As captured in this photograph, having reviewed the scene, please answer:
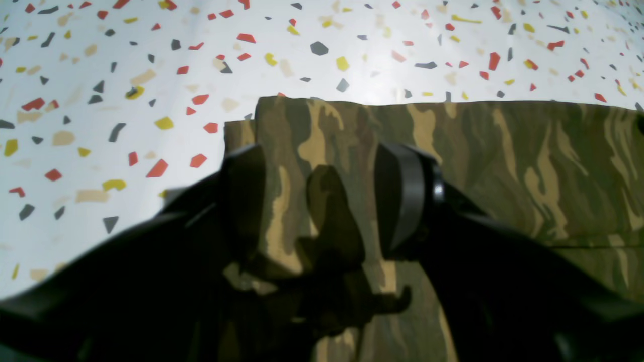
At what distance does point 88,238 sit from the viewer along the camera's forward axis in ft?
0.517

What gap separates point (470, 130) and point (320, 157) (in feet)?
0.377

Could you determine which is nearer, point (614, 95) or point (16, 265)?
point (16, 265)

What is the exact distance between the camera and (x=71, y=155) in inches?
6.76

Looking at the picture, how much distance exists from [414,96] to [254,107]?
0.124 m

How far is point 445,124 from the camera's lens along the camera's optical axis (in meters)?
0.200

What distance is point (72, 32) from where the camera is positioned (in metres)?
0.201

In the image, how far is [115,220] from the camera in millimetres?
162

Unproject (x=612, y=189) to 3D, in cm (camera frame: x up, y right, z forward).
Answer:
(-0.4, 20.9, 19.7)

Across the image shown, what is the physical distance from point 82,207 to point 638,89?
0.455 m

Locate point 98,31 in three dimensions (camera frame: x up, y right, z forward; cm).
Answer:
(11.6, -17.3, 20.4)

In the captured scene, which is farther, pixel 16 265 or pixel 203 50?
pixel 203 50

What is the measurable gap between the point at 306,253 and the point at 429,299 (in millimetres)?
79

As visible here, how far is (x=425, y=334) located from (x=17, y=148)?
276 mm

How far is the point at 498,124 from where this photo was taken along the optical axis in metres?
0.204

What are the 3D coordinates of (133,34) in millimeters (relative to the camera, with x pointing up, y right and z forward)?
(114, -148, 206)

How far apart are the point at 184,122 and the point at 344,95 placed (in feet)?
0.383

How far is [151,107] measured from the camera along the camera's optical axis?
0.619 ft

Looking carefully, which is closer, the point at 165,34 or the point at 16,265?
the point at 16,265

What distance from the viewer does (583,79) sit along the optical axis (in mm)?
243

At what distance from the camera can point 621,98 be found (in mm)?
240
